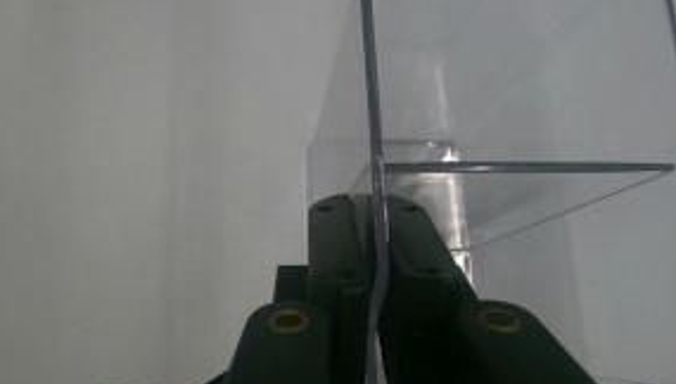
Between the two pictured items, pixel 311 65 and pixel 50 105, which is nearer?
pixel 50 105

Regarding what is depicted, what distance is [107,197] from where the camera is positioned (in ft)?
0.577

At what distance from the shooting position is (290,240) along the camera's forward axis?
0.185 m

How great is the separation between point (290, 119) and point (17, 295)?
11.2 centimetres

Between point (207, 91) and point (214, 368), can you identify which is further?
point (207, 91)

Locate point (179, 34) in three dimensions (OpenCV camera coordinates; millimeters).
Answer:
(-61, -61, 196)

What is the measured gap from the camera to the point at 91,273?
16.9 centimetres

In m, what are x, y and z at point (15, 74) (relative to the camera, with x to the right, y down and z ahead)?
(-0.117, -0.043, 0.180)

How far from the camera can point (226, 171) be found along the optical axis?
187mm

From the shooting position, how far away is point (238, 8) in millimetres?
204

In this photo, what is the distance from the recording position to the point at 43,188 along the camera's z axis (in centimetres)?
17.2

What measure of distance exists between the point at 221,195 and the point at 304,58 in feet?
0.212

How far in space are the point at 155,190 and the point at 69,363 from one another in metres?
0.063

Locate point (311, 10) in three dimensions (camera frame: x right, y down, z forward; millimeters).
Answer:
(-11, -74, 210)

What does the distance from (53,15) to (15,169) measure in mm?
61

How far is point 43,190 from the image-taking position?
172 millimetres

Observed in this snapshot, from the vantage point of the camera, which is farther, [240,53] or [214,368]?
[240,53]

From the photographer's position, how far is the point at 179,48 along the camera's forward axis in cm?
19.5

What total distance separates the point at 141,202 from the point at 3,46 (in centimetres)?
7.8

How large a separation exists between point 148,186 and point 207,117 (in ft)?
0.110

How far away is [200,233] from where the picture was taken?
17.9 cm
